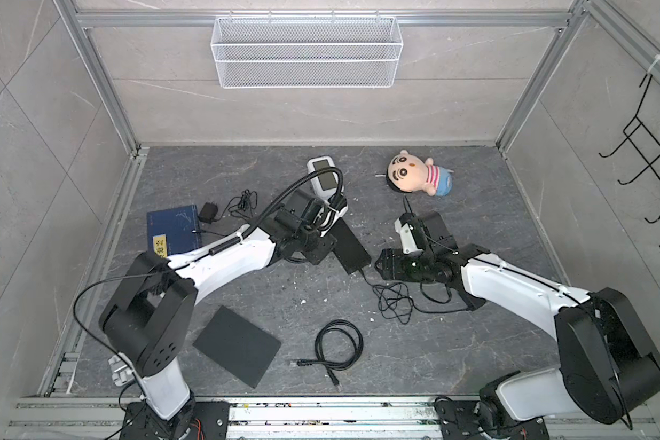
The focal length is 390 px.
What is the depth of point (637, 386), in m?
0.437
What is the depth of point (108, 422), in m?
0.761
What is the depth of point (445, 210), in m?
1.080
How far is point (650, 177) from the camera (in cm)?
75.3
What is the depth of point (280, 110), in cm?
117.6
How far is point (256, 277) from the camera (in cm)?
94.8
